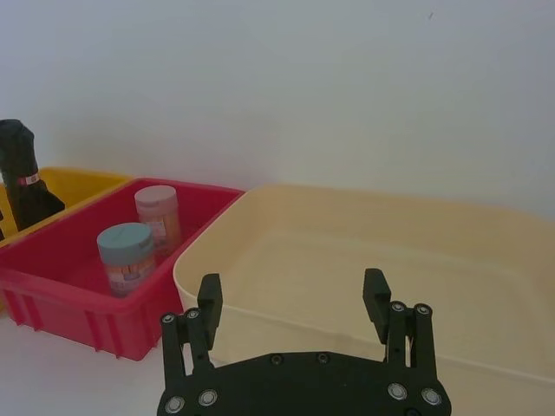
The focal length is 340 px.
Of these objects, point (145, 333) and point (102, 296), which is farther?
point (145, 333)

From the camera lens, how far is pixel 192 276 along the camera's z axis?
32.0 cm

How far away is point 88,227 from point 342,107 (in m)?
0.344

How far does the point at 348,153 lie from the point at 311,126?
5.6cm

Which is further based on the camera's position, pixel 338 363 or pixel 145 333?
pixel 145 333

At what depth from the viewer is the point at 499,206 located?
0.384 m

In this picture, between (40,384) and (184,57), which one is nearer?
(40,384)

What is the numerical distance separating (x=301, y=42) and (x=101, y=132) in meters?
0.344

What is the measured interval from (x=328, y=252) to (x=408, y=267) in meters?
0.101

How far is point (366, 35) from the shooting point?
35.8cm

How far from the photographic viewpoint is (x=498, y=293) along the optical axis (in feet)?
1.197

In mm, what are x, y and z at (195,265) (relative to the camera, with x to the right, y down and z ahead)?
(-81, 56, 330)

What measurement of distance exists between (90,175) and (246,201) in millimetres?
275

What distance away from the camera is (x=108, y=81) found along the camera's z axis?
487 millimetres

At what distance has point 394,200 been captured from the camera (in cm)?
42.1

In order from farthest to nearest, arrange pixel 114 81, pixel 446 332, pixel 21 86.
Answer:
1. pixel 21 86
2. pixel 114 81
3. pixel 446 332

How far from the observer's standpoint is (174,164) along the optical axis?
0.516m

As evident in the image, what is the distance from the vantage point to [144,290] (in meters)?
0.280

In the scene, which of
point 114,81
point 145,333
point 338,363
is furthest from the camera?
point 114,81

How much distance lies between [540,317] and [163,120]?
50.8 centimetres

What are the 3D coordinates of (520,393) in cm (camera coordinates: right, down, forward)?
(13.7, 10.5, 19.1)

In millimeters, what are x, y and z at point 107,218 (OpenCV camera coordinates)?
(-228, 14, 450)

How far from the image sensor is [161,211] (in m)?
0.413
